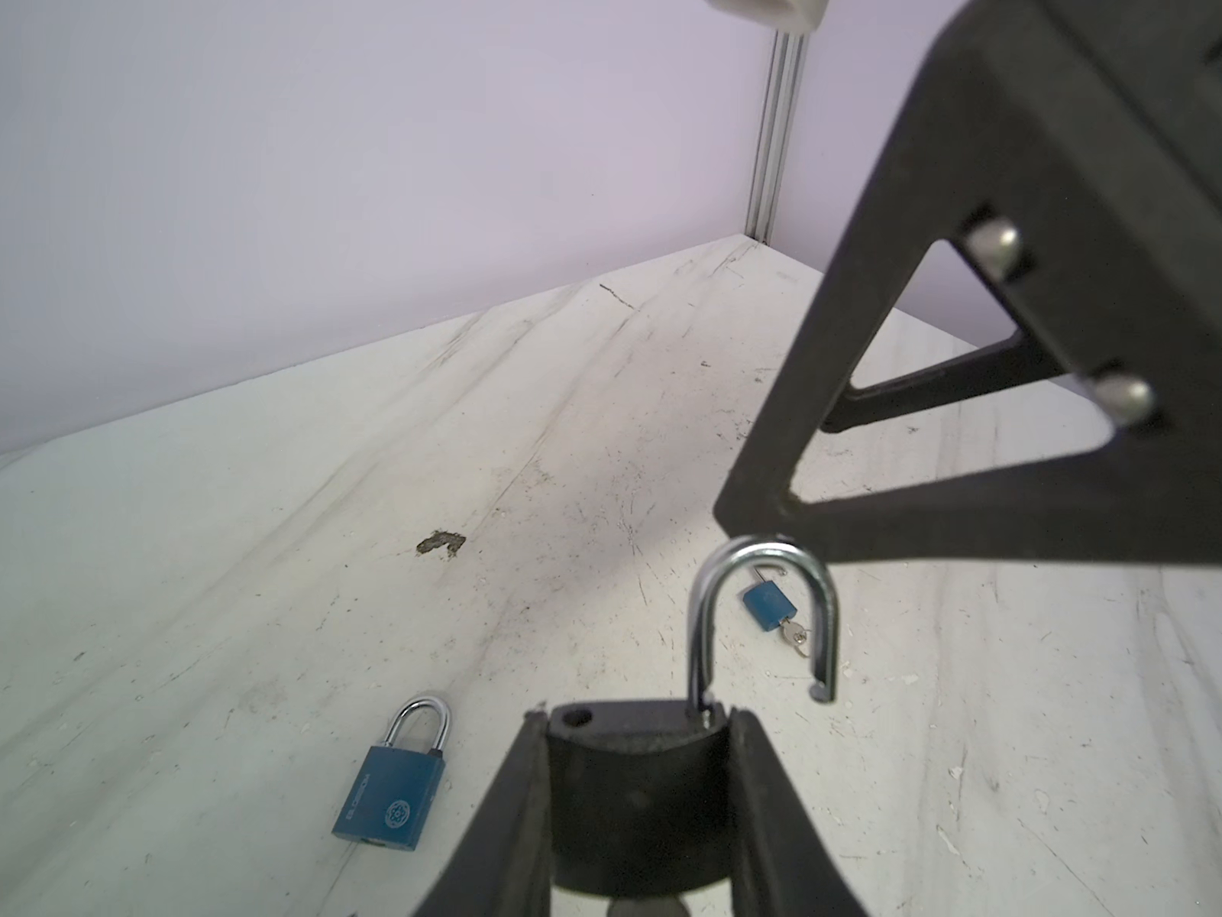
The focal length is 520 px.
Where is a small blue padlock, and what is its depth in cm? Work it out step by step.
Location: (389, 800)
Opposite edges: (365, 758), (437, 785)
Size in pixels = sqrt((437 - 365)^2 + (785 - 758)^2) = 77 px
Real size: about 3.8 cm
Distance = focal length * real size / size in pixels = 520 * 3.8 / 77 = 25.7 cm
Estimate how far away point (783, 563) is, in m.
0.099
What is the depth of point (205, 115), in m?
0.393
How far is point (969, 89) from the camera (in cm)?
5.4
